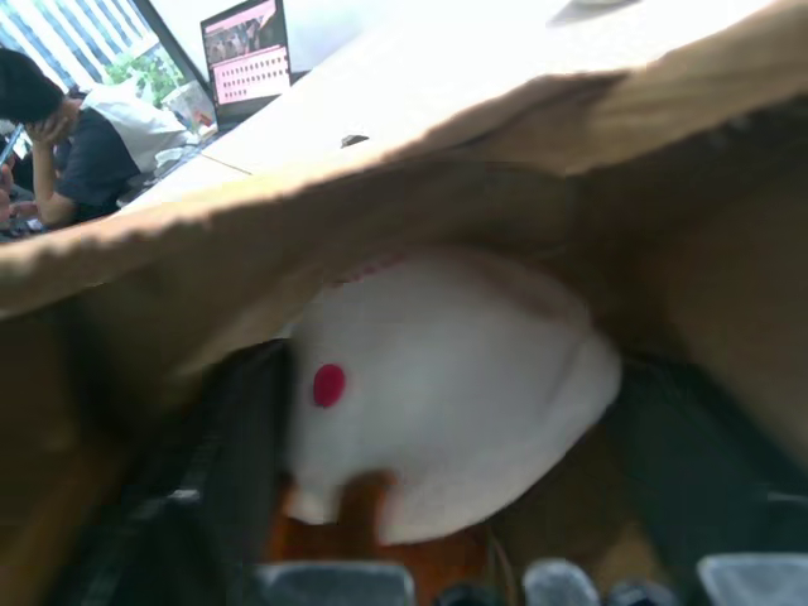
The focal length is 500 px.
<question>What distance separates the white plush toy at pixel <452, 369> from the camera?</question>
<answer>It's roughly 8.3 centimeters from the lens.</answer>
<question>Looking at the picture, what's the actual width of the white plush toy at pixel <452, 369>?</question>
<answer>Approximately 5.6 centimeters.</answer>
